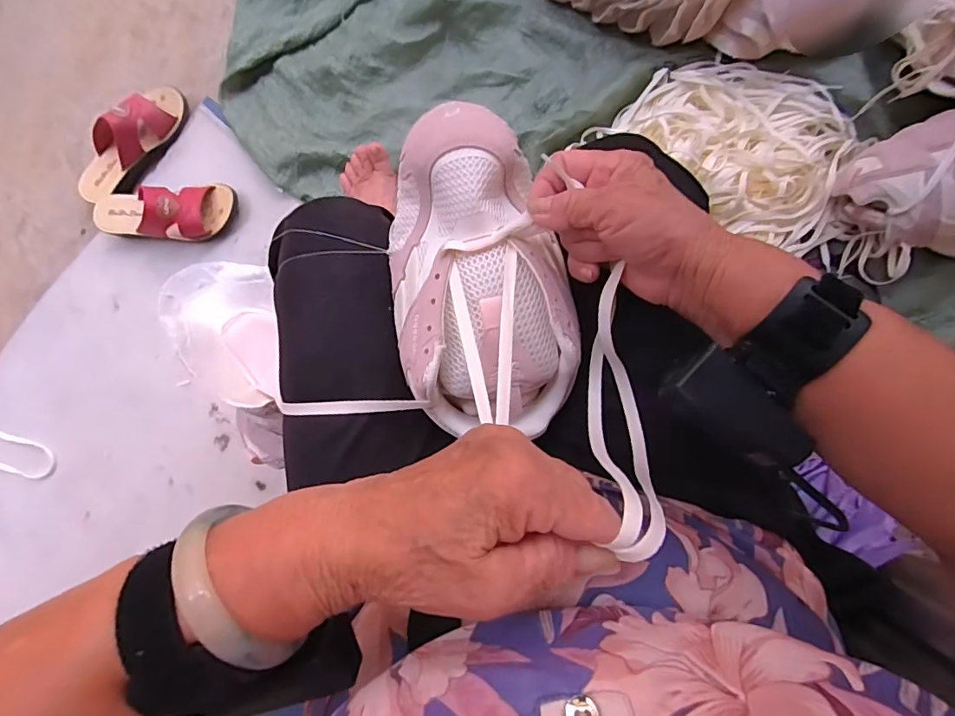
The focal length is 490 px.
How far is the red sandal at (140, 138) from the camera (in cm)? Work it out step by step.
Edges: (173, 87), (82, 198)
Actual span ≈ 23.4 cm
Span in the image = sqrt((173 - 82)^2 + (198 - 87)^2) = 144 px
Depth = focal length * actual span / span in the image = 490 * 23.4 / 144 = 79.6 cm
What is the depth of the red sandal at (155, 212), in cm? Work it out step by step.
Edges: (92, 215), (235, 211)
Actual span ≈ 22.6 cm
Span in the image = sqrt((235 - 92)^2 + (215 - 211)^2) = 143 px
Depth = focal length * actual span / span in the image = 490 * 22.6 / 143 = 77.4 cm
